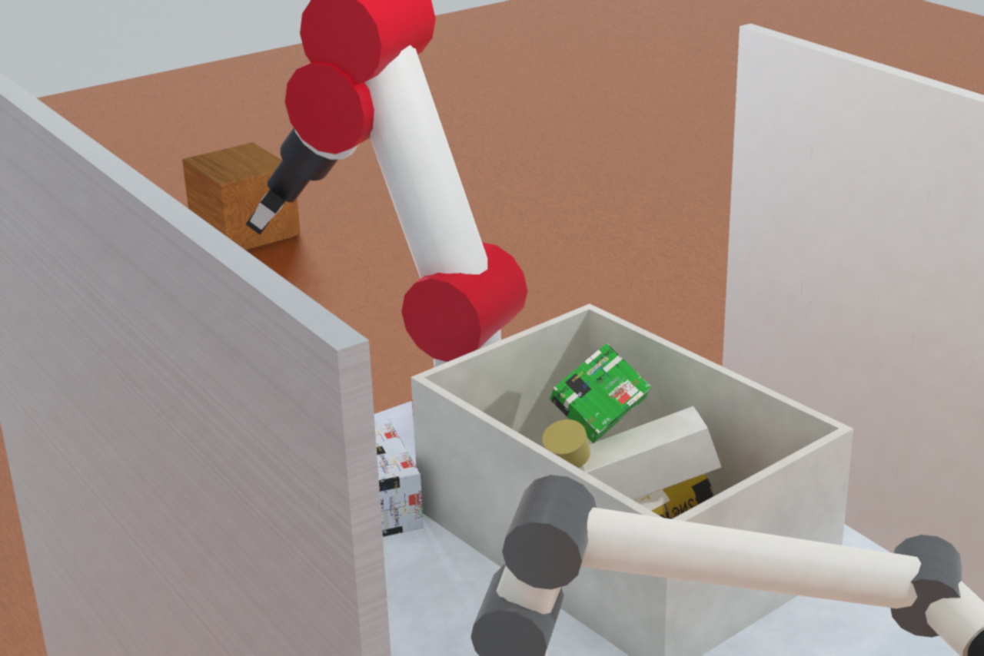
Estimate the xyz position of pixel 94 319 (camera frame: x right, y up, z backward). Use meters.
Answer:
(-0.315, 0.007, -1.196)

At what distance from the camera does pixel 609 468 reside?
154.1 centimetres

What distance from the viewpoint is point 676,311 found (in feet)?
13.351

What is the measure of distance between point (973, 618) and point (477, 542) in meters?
0.541

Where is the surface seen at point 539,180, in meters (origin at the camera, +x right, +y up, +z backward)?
(0.155, 0.486, -4.949)

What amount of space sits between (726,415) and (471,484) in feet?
0.928

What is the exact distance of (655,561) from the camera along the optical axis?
118.2 centimetres

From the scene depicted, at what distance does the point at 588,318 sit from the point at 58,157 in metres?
0.746

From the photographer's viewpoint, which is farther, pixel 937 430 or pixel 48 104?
pixel 48 104

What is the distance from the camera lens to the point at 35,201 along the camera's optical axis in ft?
4.079

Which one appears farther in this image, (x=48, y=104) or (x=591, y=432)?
(x=48, y=104)

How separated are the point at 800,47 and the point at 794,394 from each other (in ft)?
1.623

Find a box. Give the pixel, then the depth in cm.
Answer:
[600, 392], 161.3 cm

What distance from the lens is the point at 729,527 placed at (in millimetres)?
1404

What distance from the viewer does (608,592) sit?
1.445 meters

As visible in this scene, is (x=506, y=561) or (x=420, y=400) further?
(x=420, y=400)

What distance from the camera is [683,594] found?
139.2 cm

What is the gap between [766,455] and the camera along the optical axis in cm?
158.3
